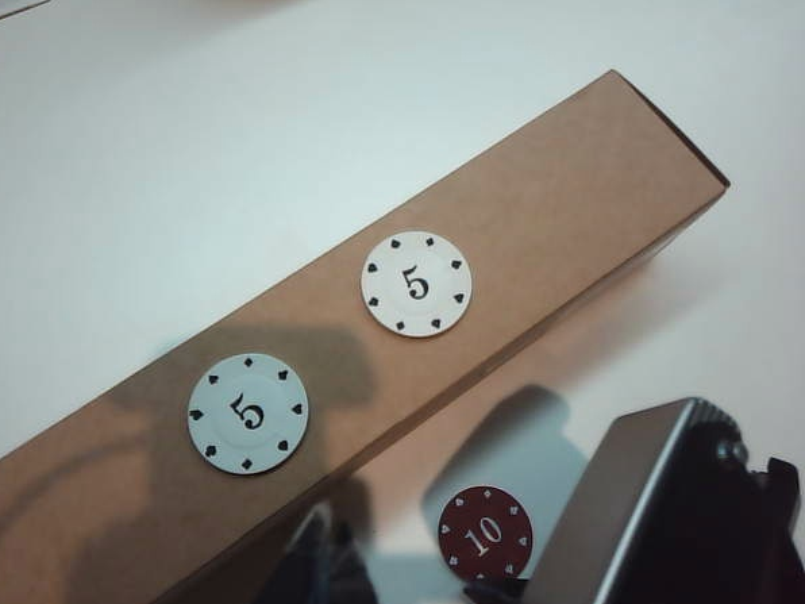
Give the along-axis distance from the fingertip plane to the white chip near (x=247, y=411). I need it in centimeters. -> 9.1
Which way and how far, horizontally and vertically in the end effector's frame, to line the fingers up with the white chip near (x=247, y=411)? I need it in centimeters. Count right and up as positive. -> -3.6, -4.8
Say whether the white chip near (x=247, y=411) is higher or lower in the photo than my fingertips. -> higher
